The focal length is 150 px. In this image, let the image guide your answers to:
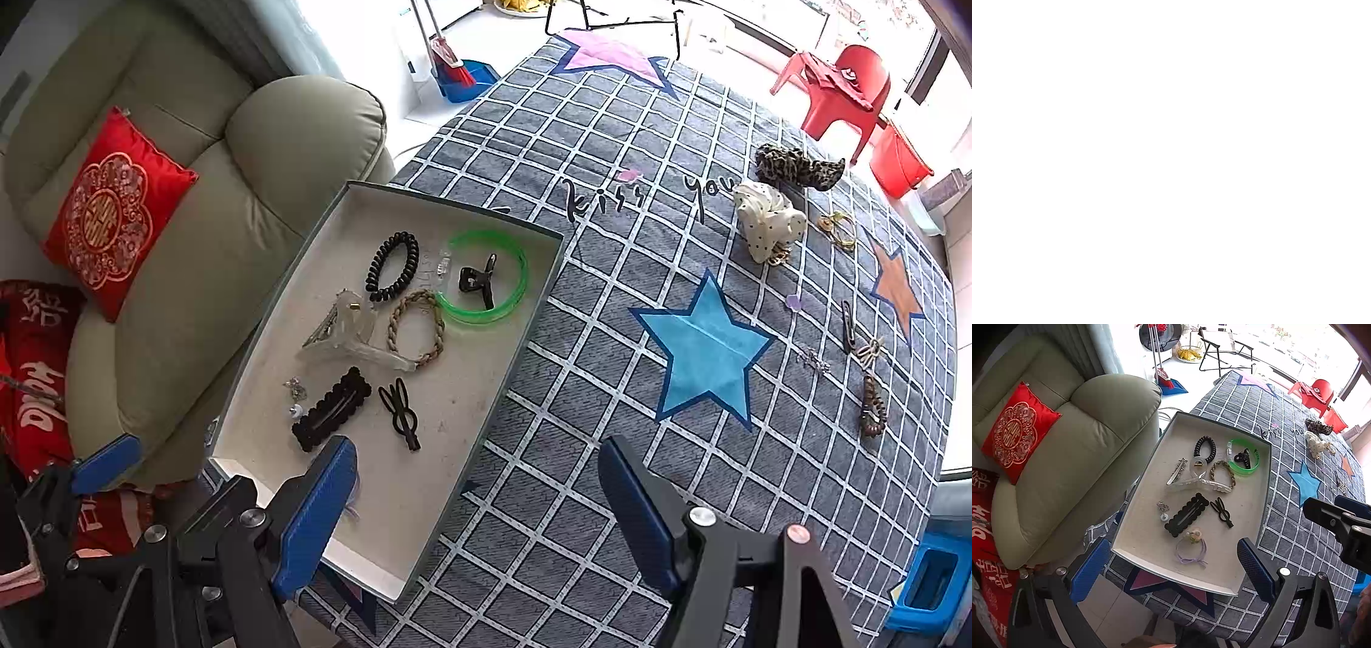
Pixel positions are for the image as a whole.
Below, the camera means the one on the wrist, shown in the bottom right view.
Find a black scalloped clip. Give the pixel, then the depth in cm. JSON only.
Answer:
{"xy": [1187, 515], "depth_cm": 25.0}

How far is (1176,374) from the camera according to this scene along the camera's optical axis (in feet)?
4.099

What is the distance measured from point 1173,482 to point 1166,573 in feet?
0.496

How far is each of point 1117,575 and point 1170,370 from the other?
6.017ft

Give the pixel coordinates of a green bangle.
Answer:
(1241, 471)

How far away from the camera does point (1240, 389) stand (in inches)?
14.50

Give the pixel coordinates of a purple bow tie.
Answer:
(1191, 549)

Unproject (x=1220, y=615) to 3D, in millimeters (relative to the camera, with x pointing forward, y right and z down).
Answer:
(197, 82, 210)

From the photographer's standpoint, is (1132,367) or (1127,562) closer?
(1127,562)

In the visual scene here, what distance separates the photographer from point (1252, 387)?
0.379 metres

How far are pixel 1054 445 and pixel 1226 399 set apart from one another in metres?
0.607

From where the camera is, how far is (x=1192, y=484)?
0.841 feet

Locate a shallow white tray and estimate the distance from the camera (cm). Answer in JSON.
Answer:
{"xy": [1144, 538], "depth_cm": 24.6}

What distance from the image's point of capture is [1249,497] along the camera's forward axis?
0.854 feet

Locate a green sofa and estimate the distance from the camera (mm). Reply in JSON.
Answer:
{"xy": [1072, 453], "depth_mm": 418}

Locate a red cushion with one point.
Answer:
(1018, 431)

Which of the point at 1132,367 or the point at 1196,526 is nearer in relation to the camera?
the point at 1196,526

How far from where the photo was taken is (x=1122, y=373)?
25.25 inches

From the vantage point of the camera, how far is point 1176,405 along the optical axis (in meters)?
1.084

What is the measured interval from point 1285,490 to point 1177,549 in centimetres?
25.5

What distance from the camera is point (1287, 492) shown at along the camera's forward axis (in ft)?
0.865

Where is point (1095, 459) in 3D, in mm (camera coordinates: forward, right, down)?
(444, -252, -113)

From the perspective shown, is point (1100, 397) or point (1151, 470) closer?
point (1151, 470)
